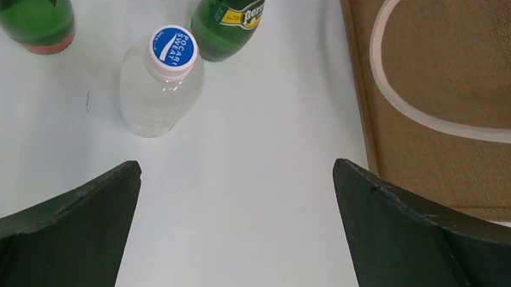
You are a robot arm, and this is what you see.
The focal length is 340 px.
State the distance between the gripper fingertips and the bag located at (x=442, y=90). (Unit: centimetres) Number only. 30.3
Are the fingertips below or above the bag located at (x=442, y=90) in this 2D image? below
